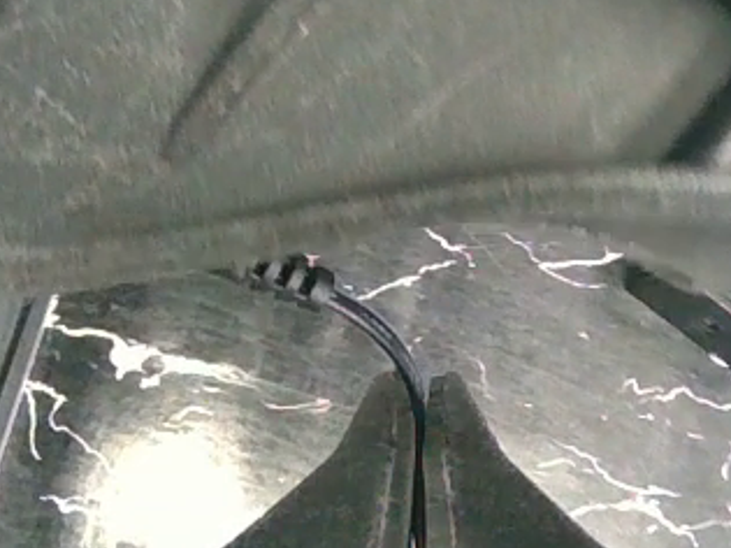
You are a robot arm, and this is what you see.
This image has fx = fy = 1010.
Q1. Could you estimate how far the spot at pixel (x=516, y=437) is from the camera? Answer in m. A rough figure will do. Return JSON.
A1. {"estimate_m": 0.32}

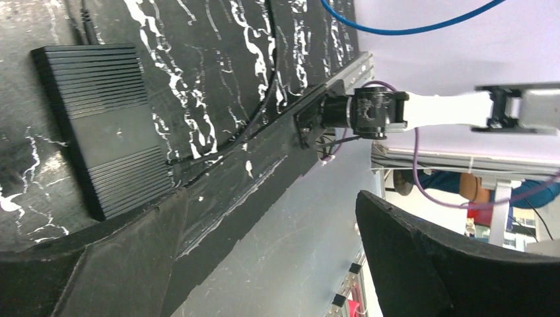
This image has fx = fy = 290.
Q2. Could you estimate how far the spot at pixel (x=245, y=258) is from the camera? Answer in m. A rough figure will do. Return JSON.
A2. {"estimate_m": 0.42}

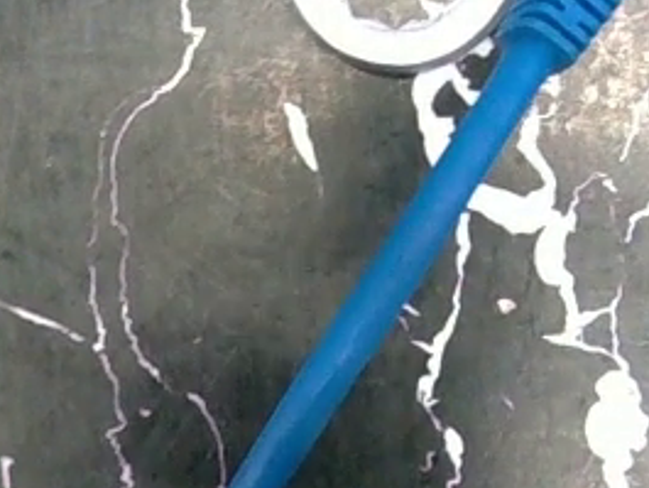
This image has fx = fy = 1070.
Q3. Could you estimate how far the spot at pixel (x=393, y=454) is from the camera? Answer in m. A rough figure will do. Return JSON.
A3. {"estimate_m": 0.16}

